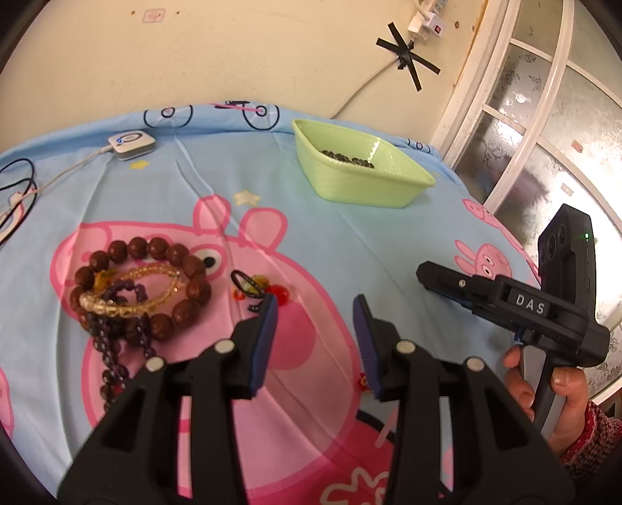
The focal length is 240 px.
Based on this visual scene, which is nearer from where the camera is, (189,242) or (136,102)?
(189,242)

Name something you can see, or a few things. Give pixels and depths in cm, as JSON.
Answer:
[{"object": "green basket", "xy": [362, 183], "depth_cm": 25.0}]

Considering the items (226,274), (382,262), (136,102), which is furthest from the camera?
(136,102)

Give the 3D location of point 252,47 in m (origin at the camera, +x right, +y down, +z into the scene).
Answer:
(-0.103, -0.332, 0.287)

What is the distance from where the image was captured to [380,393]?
65 millimetres

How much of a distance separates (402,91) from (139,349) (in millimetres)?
657

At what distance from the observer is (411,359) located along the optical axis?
0.224ft

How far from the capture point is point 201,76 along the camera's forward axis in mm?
286

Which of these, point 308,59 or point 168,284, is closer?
point 168,284

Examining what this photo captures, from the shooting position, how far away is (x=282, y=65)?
1.096 ft

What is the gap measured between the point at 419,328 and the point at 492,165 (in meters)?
0.651

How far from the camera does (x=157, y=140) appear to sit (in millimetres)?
276

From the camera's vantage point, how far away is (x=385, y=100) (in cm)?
47.5

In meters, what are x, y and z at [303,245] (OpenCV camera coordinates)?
(-0.009, -0.001, 0.204)

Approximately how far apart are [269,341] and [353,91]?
51.0 centimetres

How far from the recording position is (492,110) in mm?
478

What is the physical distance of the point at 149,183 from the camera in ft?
0.676

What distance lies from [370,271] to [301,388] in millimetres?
118
